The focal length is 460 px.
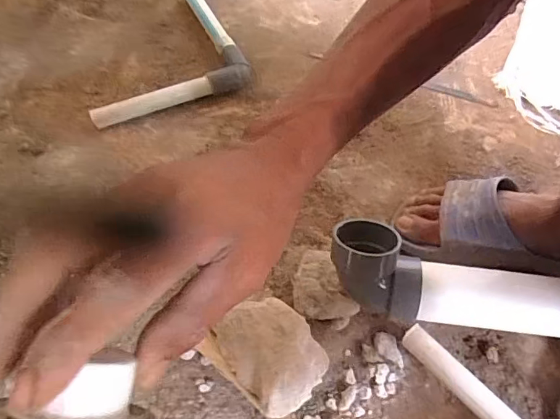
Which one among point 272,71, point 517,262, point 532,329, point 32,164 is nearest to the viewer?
point 532,329

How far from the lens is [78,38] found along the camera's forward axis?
789 mm

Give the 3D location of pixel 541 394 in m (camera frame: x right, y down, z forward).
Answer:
(0.265, 0.188, 0.442)

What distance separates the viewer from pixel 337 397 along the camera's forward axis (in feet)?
1.523

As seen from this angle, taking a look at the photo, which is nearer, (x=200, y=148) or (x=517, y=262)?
(x=517, y=262)

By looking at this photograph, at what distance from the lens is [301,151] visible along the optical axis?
0.254 meters

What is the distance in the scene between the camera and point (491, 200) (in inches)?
19.68

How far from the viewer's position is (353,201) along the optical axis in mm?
603

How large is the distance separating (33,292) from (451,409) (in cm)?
41.2

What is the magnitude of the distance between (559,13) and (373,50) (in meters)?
0.501

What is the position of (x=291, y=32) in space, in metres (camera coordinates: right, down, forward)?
(0.021, -0.295, 0.781)

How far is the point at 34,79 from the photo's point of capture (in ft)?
2.440

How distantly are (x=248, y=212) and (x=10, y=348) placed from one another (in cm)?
10.2

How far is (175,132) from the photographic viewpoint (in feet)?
2.208

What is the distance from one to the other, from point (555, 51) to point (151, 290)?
68.6cm

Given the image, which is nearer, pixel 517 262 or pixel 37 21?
pixel 517 262

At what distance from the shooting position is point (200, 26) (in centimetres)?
79.2

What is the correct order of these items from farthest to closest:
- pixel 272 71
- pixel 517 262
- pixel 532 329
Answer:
pixel 272 71 > pixel 517 262 > pixel 532 329

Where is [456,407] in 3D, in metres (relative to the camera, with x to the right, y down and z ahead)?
(0.178, 0.200, 0.448)

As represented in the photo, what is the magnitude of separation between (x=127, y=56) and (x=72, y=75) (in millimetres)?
87

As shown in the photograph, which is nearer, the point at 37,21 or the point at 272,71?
the point at 272,71

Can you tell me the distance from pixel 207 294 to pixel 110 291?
4.9 cm

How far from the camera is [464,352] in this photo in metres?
0.478
